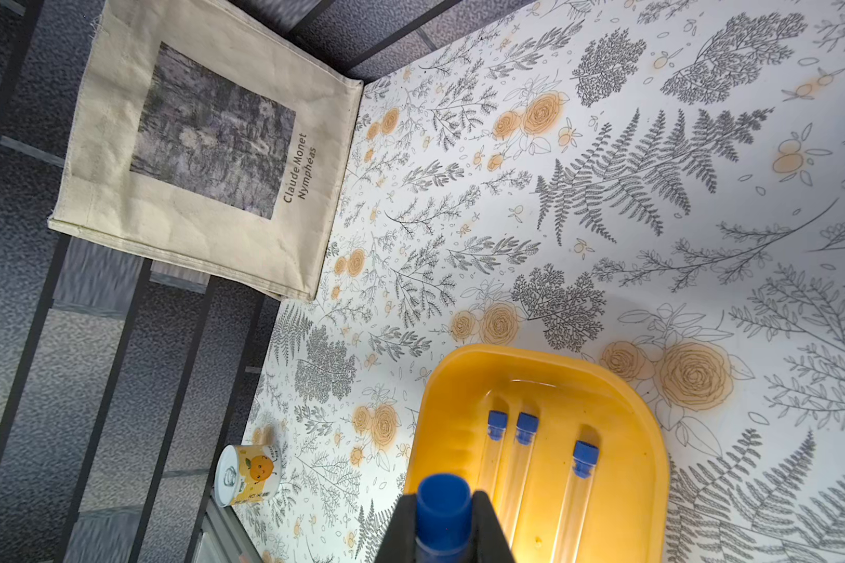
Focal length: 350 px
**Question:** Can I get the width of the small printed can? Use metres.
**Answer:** 0.087 m

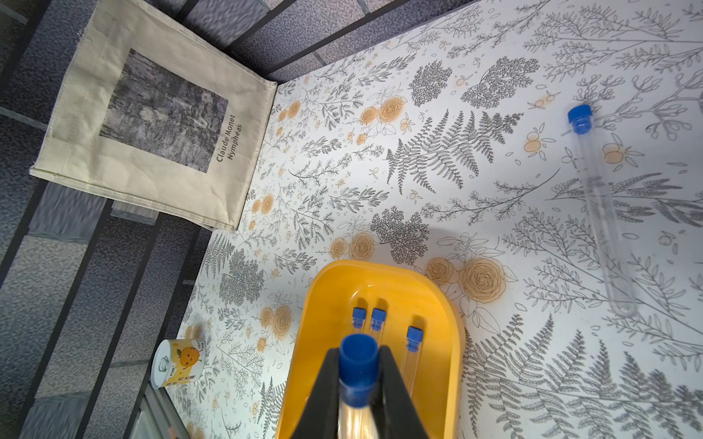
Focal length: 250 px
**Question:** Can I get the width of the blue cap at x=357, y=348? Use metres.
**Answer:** 0.013 m

